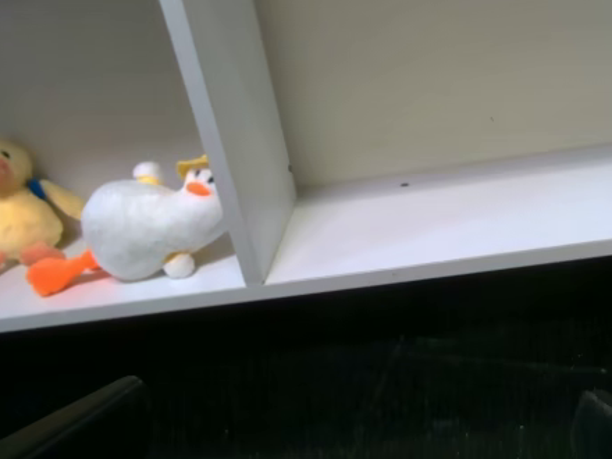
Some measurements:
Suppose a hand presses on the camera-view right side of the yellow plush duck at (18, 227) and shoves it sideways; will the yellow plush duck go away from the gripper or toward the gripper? away from the gripper
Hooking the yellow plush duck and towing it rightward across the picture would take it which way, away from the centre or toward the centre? toward the centre
